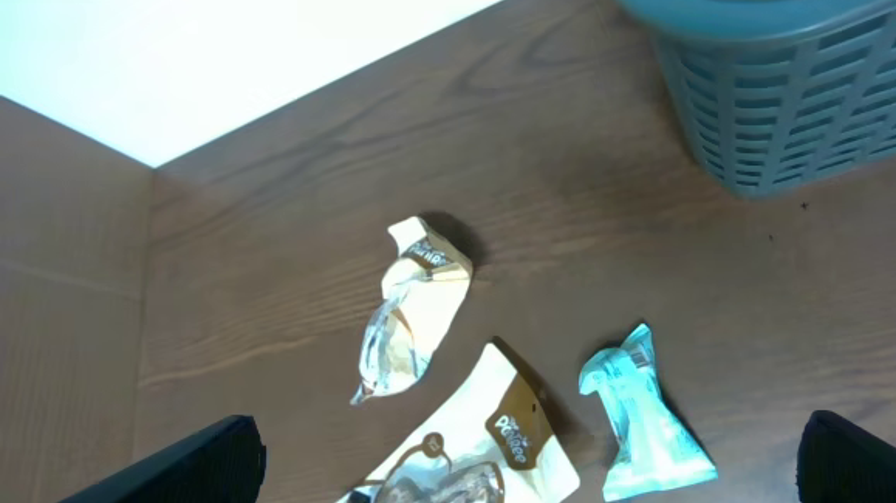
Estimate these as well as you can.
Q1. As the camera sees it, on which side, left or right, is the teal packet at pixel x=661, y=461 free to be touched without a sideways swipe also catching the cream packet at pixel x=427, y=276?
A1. Right

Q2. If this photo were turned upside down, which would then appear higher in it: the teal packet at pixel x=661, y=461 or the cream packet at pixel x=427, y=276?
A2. The teal packet

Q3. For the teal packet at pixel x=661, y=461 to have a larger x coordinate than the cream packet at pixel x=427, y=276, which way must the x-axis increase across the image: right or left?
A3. Right

